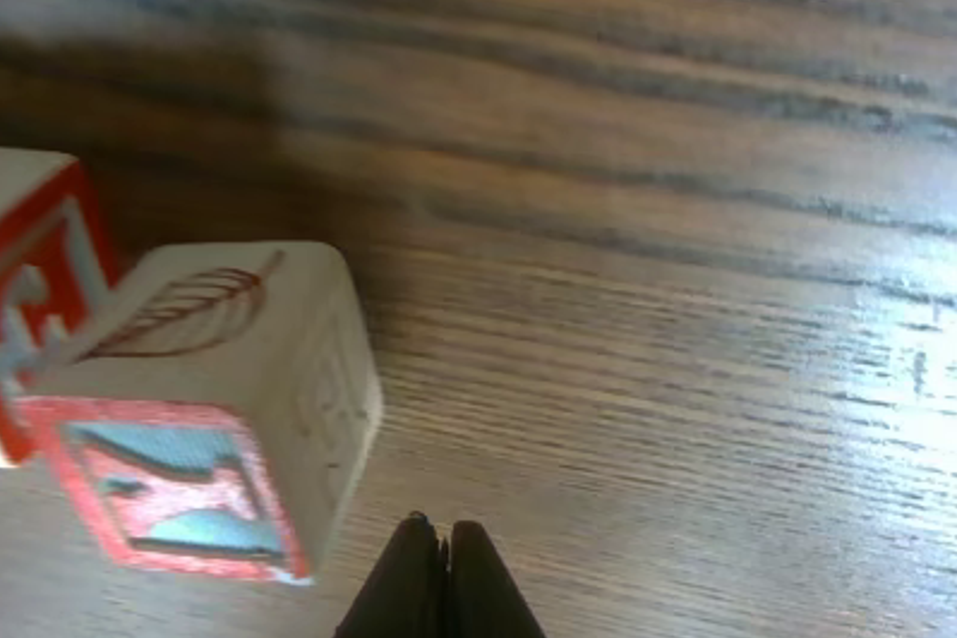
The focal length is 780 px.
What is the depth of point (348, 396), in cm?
10.2
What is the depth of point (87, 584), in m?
0.17
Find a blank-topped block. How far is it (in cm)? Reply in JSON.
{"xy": [200, 408], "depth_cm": 7.9}
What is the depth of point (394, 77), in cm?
8.5
